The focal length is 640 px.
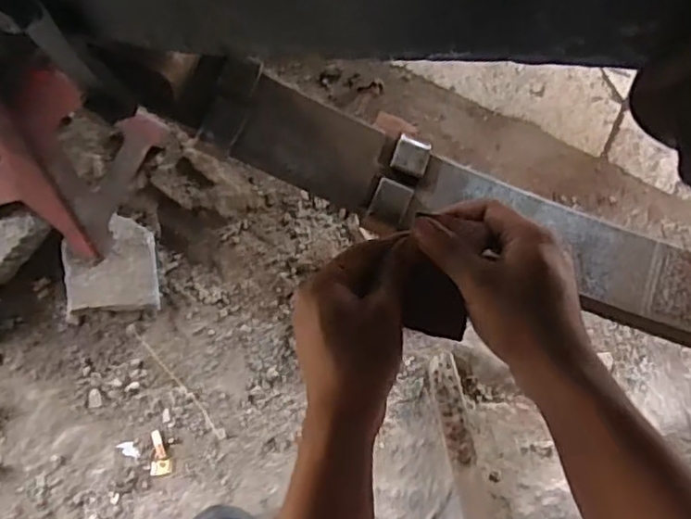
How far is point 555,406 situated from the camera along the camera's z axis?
366 millimetres

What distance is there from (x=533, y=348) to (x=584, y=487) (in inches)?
3.19

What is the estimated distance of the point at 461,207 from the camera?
1.427ft

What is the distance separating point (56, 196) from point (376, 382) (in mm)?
431

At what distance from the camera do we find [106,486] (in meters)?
0.69

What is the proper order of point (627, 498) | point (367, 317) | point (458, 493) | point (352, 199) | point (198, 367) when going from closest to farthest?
point (627, 498) → point (367, 317) → point (352, 199) → point (458, 493) → point (198, 367)

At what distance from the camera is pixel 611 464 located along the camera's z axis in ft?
1.13

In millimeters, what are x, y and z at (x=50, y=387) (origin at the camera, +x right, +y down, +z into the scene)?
(-331, 144, 717)

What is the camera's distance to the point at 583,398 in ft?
1.16

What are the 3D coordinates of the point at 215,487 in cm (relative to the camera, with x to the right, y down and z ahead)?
(-13.8, 24.2, 67.9)

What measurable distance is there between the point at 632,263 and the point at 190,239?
474 mm

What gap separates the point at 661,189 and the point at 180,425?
61.9 centimetres

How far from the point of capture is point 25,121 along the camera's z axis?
0.58 metres

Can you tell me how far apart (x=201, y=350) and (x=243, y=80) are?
0.36 meters

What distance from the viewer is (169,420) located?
2.308 ft

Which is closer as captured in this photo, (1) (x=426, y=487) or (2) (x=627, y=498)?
(2) (x=627, y=498)

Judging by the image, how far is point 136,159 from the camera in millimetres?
721

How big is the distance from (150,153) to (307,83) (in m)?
0.20

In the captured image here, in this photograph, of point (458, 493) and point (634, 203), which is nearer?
point (458, 493)

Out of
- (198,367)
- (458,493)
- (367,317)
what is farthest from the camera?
(198,367)

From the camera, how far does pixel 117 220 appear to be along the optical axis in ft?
2.40

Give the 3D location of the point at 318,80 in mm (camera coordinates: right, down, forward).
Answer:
(-34, -220, 786)

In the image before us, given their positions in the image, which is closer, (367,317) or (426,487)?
(367,317)
